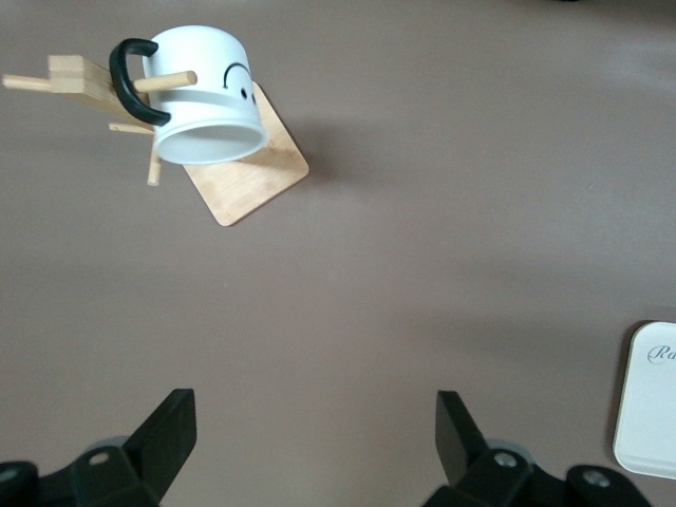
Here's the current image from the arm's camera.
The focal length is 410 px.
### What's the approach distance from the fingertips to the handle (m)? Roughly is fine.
0.13 m

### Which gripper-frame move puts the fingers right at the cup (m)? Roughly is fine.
Left 0.09 m, up 0.15 m, forward 0.16 m

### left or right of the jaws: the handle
Left

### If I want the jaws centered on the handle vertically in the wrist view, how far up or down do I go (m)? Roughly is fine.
Up 0.20 m

